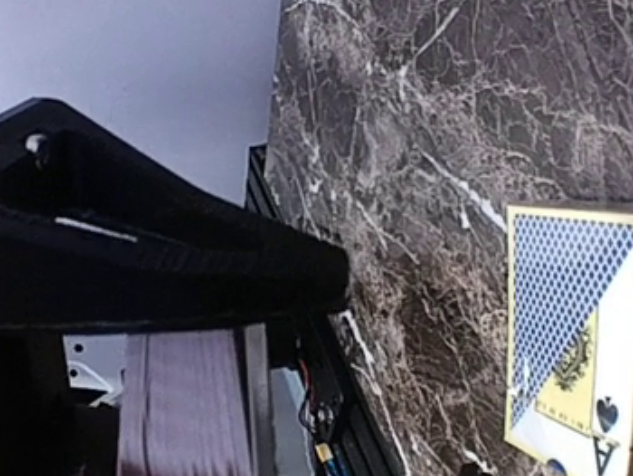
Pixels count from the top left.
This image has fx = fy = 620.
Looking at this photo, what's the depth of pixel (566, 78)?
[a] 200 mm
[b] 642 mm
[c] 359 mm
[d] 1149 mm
a
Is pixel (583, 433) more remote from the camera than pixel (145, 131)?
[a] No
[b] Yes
a
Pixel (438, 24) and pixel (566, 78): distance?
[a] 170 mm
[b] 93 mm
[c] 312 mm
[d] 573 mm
b
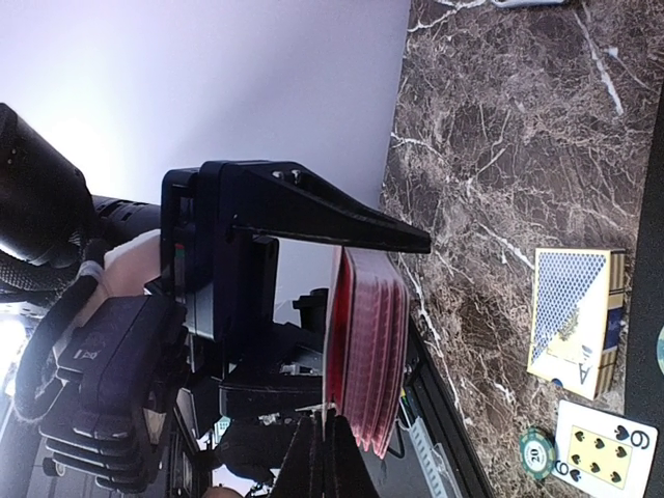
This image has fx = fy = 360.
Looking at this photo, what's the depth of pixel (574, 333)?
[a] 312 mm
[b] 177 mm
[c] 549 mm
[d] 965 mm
b
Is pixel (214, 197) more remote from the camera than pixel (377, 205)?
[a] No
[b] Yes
a
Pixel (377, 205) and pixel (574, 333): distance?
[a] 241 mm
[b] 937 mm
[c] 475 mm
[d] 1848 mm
c
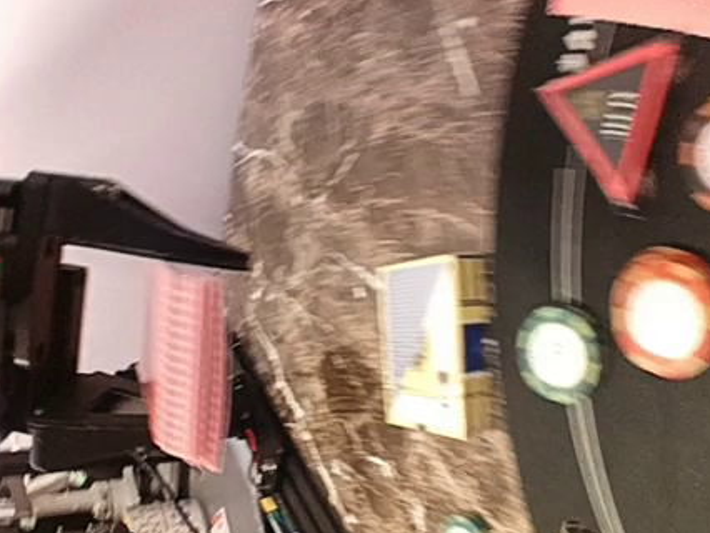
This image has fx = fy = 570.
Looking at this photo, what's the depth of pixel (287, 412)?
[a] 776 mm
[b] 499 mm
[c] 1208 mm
b
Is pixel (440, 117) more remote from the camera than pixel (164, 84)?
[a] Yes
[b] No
b
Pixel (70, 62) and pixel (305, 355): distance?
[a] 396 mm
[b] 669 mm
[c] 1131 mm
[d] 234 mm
a
